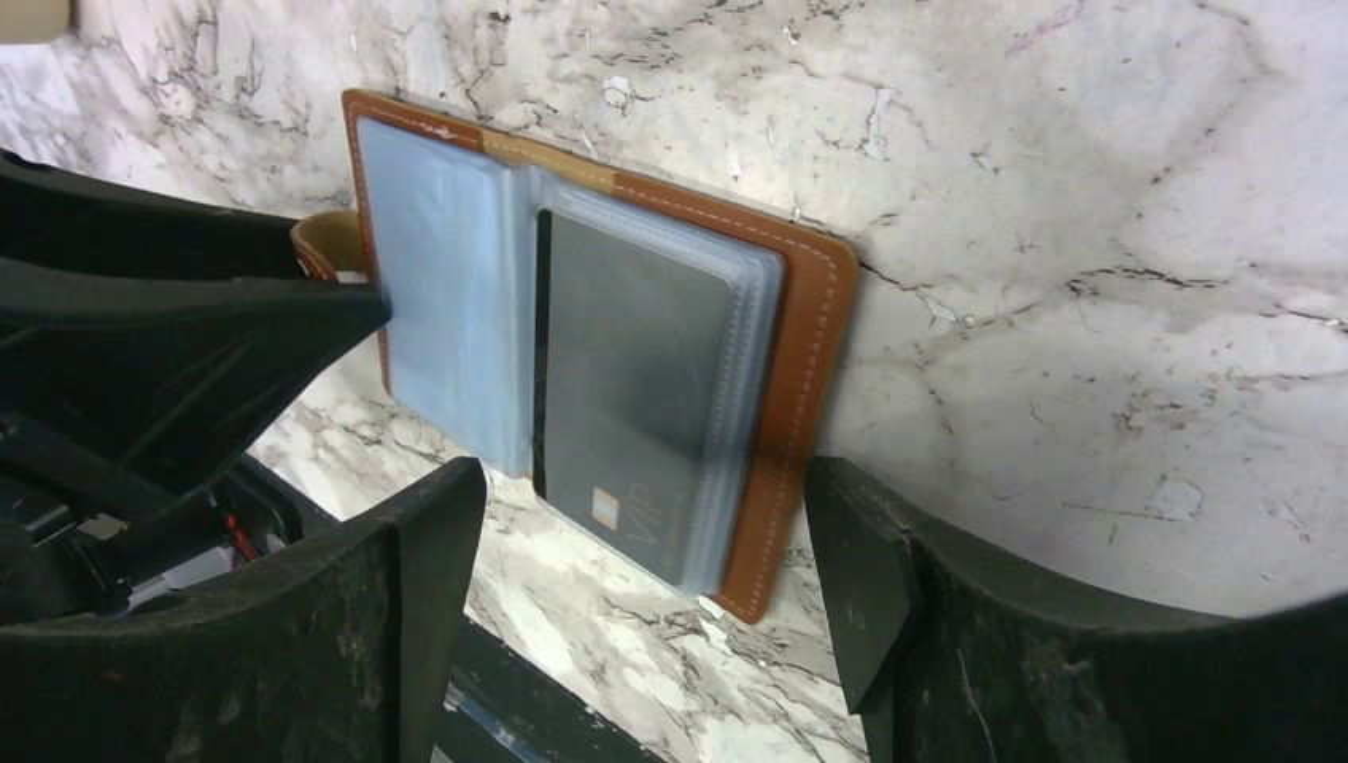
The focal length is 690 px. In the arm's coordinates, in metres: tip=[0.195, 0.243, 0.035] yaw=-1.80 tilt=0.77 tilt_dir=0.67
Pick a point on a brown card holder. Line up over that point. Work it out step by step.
Brown card holder: at (816, 255)
Going straight down, the gripper lands at: (682, 447)
Offset right in the picture ≈ 0.027 m
Offset up in the picture ≈ 0.047 m
Picture right, in the arm's axes = (cos(yaw), sin(yaw)) = (cos(-1.80), sin(-1.80)) = (-0.227, -0.974)
Picture up, in the arm's axes = (-sin(yaw), cos(yaw)) = (0.974, -0.227)
Move = offset right × picture right + offset up × picture up = 0.027 × (-0.227, -0.974) + 0.047 × (0.974, -0.227) = (0.040, -0.037) m
Goal = tip + move = (0.195, 0.243) + (0.040, -0.037) = (0.235, 0.206) m
Length of the move = √(0.040² + (-0.037)²) = 0.054 m
Lined up already (within 0.02 m)? 0.054 ≥ 0.02, so no
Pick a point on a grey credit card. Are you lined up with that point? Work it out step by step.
Grey credit card: at (633, 309)
Going straight down, the gripper lands at: (682, 447)
Offset right in the picture ≈ -0.012 m
Offset up in the picture ≈ 0.031 m
Picture right, in the arm's axes = (cos(yaw), sin(yaw)) = (cos(-1.80), sin(-1.80)) = (-0.227, -0.974)
Picture up, in the arm's axes = (-sin(yaw), cos(yaw)) = (0.974, -0.227)
Move = offset right × picture right + offset up × picture up = -0.012 × (-0.227, -0.974) + 0.031 × (0.974, -0.227) = (0.033, 0.005) m
Goal = tip + move = (0.195, 0.243) + (0.033, 0.005) = (0.228, 0.248) m
Length of the move = √(0.033² + 0.005²) = 0.033 m
Lined up (within 0.02 m)? 0.033 ≥ 0.02, so no
